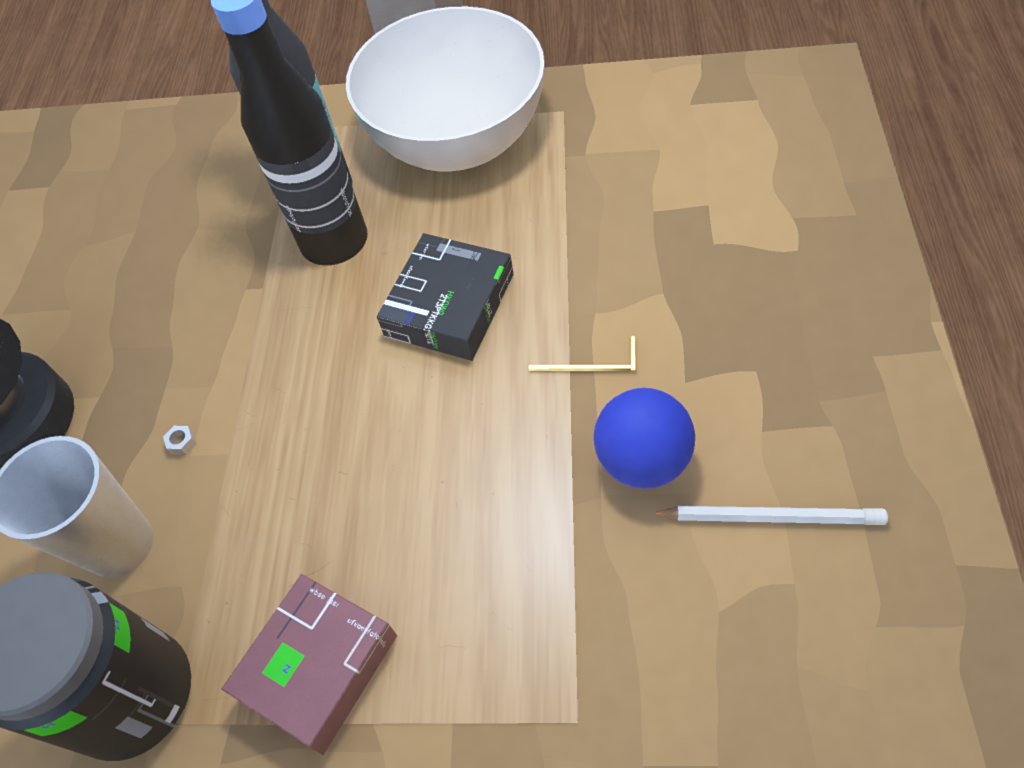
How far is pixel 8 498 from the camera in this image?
55.2 centimetres

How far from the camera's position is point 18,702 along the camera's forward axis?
440mm

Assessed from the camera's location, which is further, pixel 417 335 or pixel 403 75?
pixel 403 75

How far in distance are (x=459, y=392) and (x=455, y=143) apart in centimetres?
20.2

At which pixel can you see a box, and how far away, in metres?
(446, 296), 0.673 metres

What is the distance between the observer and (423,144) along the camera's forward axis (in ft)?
2.305

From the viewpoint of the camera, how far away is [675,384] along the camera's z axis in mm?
645

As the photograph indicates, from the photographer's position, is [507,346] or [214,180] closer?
[507,346]

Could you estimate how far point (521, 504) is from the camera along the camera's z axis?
607 mm

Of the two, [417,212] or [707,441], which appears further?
[417,212]

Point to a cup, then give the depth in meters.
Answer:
(57, 493), 0.588 meters

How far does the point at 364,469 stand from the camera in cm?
63.3

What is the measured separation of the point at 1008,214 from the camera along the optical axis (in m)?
1.777

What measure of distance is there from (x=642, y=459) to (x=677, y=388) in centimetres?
10.5

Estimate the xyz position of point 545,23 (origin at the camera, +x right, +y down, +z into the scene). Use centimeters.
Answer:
(8.5, -91.6, 224.1)

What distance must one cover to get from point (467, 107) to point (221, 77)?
168.8 centimetres

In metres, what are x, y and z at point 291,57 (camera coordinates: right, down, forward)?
(-0.163, -0.242, 0.653)

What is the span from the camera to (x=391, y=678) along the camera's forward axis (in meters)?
0.553

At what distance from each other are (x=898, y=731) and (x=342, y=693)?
1.065ft
